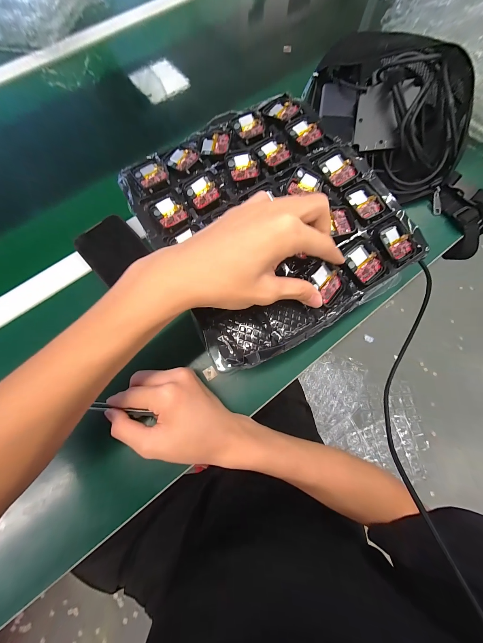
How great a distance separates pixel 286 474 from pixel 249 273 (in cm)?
22.7

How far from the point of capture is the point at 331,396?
3.098 feet

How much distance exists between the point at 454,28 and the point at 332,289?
1.667ft

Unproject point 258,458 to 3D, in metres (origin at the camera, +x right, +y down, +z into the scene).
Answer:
(0.018, 0.147, 0.245)

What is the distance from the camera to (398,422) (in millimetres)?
925

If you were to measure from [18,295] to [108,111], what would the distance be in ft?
6.306

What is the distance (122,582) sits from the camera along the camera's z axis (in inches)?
15.00

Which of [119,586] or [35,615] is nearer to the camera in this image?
[119,586]

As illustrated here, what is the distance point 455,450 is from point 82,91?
232.0cm

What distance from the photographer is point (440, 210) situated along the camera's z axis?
1.191ft

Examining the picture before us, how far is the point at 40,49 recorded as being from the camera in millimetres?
441

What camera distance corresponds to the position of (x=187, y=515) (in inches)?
16.17

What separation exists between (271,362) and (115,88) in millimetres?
2272

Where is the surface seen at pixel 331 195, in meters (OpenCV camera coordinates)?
(0.106, -0.149, 0.267)

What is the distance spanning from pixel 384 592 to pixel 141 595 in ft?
1.202

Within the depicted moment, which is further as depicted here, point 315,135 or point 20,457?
point 315,135

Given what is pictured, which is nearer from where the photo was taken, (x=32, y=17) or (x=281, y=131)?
(x=281, y=131)

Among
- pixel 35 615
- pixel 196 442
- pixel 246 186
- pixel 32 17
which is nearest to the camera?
pixel 196 442

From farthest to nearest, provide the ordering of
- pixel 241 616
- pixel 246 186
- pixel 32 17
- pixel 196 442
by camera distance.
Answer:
1. pixel 32 17
2. pixel 241 616
3. pixel 246 186
4. pixel 196 442

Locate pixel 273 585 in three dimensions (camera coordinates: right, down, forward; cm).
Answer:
(5.1, 43.0, 37.4)

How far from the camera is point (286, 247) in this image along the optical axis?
162 mm

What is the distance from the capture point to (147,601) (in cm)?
35.8

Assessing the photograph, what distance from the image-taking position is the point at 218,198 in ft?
0.855
